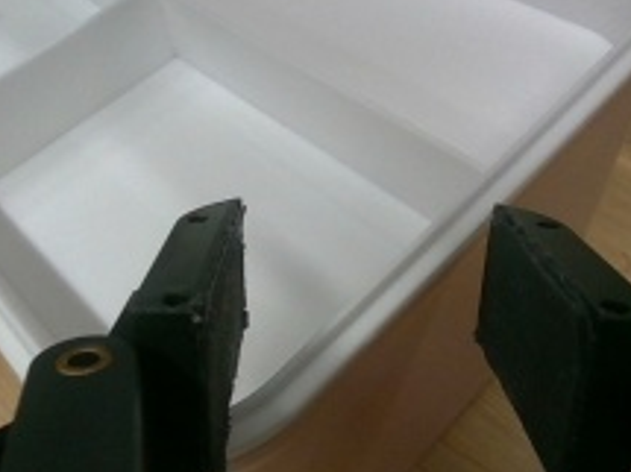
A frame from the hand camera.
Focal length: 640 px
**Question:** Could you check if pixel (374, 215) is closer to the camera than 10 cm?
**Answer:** No

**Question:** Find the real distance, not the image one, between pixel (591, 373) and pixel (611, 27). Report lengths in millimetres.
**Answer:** 139 mm

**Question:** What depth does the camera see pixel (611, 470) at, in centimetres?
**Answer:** 7.7 cm

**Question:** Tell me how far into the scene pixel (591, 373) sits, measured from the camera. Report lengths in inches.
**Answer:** 2.8 in

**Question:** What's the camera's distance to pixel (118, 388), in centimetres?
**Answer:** 6.3 cm

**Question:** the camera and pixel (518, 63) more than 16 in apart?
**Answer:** No

